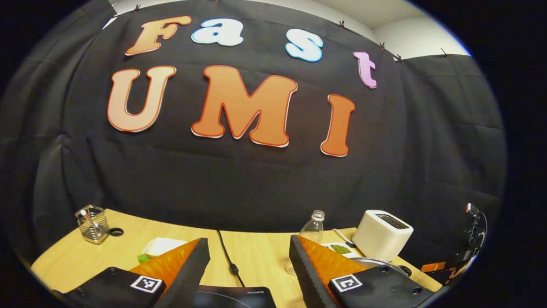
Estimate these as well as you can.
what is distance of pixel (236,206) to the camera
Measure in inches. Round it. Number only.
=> 25
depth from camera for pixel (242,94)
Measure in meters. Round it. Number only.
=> 0.59
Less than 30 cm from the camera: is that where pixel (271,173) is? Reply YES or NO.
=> NO
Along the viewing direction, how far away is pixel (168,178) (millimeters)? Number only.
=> 554
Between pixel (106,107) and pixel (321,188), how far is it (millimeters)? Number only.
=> 1007
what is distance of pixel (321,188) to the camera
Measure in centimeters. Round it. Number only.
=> 73
